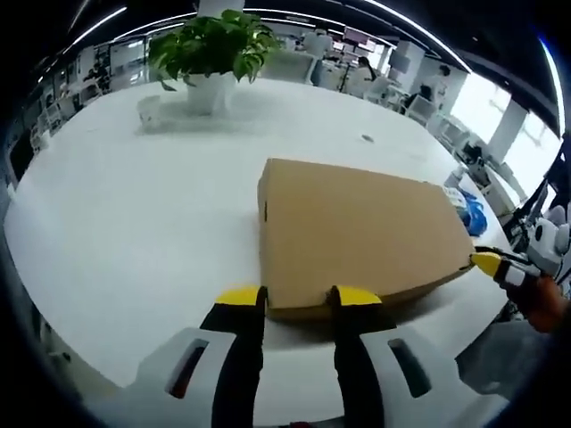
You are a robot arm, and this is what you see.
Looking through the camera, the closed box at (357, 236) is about 0.155 meters away.
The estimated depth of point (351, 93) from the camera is 2.436 meters.
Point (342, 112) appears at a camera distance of 0.647 meters.
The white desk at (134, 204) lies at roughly 0.224 meters from the camera.
